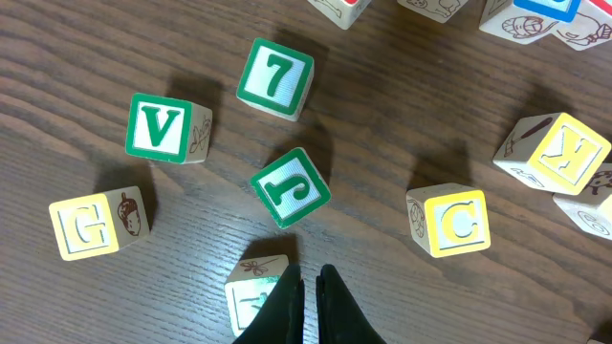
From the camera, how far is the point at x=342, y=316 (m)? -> 0.063 meters
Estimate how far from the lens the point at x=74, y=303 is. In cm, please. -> 18.8 centimeters
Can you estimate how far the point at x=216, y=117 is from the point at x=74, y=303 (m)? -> 0.144 meters
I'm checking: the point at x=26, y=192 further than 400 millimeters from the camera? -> no
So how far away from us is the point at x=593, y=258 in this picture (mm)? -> 181 millimeters
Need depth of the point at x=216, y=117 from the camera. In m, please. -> 0.178 meters
